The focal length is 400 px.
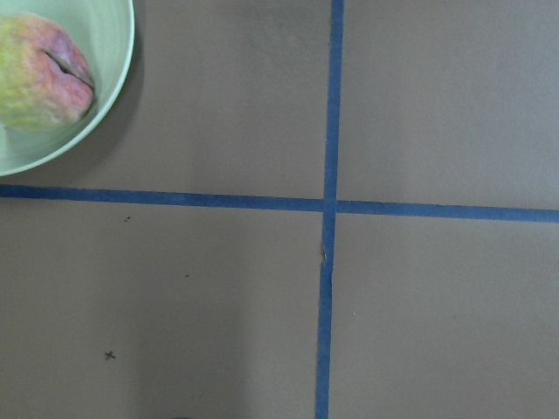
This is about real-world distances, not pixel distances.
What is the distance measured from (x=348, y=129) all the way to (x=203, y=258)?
15.5cm

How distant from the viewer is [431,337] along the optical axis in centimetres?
31.8

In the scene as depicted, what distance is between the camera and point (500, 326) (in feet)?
1.046

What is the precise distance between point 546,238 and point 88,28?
1.320 feet

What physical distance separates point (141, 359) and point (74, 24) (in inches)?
10.70

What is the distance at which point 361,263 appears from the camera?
32.0 centimetres

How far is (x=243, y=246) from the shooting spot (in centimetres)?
32.0

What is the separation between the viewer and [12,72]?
250mm

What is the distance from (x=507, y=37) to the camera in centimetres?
33.1

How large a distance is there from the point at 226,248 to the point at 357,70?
0.179 metres

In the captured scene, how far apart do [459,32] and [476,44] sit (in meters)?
0.017

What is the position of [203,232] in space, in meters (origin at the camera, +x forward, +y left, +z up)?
(0.321, 0.061, -0.019)

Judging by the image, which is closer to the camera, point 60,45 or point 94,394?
point 60,45

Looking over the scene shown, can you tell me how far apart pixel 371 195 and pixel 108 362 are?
0.245 metres

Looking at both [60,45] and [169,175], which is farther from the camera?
[169,175]

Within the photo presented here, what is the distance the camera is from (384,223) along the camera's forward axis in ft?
1.056

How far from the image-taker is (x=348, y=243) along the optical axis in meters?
0.321

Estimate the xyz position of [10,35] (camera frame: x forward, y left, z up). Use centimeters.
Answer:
(25.2, 17.0, 10.9)

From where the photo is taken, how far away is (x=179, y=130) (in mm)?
325

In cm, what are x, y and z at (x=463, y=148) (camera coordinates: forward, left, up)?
(32.6, -14.7, 4.8)
